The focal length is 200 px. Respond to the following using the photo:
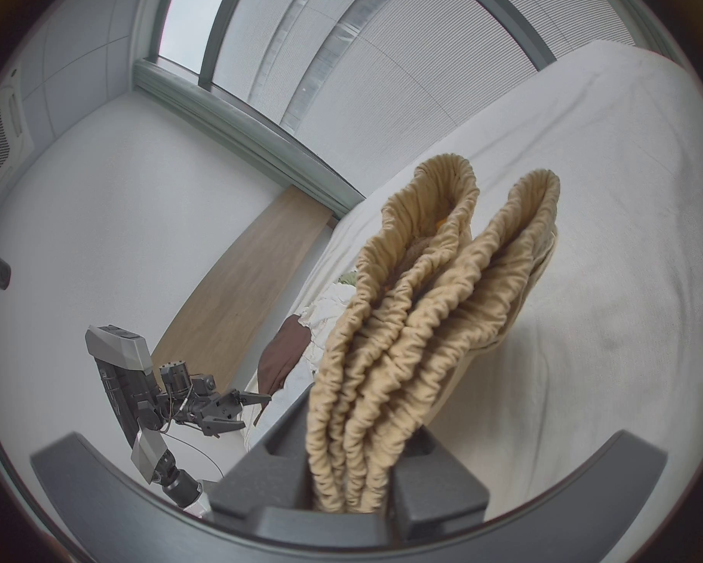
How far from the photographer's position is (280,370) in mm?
524

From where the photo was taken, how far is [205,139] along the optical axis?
3.568 ft

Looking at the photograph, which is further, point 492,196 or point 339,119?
point 339,119

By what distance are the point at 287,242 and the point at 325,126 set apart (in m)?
0.787

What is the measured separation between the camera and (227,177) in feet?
3.782

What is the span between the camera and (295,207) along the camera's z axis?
1311 millimetres

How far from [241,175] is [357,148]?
851 millimetres

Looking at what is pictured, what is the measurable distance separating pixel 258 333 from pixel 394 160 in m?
1.270

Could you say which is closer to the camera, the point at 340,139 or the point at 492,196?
the point at 492,196

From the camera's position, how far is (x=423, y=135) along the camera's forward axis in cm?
91.3

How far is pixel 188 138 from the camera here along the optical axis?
1003mm

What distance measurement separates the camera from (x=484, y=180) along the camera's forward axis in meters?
0.355

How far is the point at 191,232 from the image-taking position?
929 mm

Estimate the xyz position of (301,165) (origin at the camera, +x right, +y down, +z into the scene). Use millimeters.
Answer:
(-327, -767, 1177)

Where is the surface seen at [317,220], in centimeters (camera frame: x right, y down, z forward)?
(-24.3, -43.2, 137.5)

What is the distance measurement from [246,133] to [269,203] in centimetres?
51.8

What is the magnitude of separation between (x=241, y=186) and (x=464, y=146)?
4.433 ft

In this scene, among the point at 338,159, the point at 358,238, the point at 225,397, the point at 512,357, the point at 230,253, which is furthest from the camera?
the point at 338,159

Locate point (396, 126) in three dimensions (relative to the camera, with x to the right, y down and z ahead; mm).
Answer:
(257, -871, 930)

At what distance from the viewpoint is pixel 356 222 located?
1.034 m

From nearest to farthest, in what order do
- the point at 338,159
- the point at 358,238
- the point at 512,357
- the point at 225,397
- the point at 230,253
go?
1. the point at 512,357
2. the point at 225,397
3. the point at 358,238
4. the point at 230,253
5. the point at 338,159

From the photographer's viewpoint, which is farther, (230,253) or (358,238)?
(230,253)

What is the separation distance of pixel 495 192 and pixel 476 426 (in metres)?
0.385
